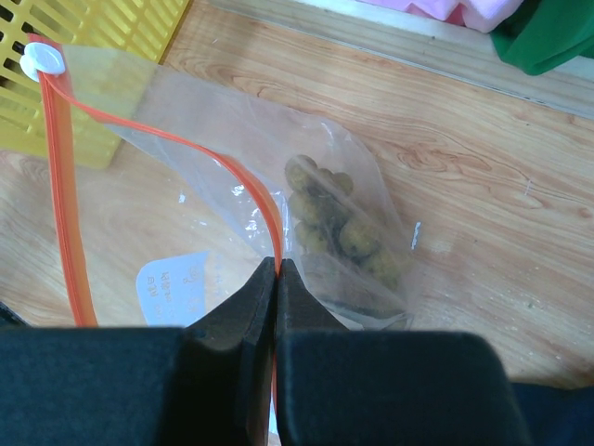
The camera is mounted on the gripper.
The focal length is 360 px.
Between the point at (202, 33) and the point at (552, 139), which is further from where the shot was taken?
the point at (202, 33)
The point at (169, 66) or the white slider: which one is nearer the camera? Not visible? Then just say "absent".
the white slider
